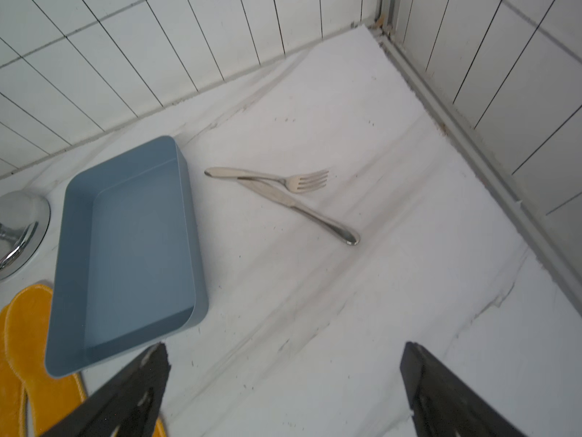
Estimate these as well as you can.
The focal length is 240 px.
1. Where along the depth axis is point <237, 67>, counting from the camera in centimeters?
Approximately 45.9cm.
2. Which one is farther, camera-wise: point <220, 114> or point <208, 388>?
Point <220, 114>.
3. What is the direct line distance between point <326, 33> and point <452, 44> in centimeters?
Approximately 20.8cm.
